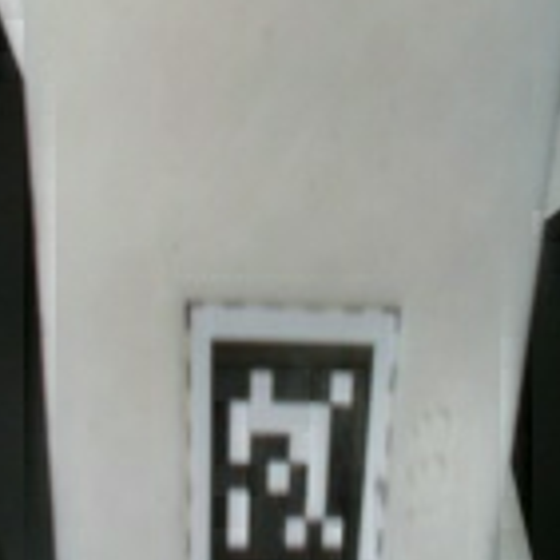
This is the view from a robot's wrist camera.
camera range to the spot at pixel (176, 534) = 8.2cm
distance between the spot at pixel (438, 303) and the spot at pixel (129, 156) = 3.8cm
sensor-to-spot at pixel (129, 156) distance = 6.9cm
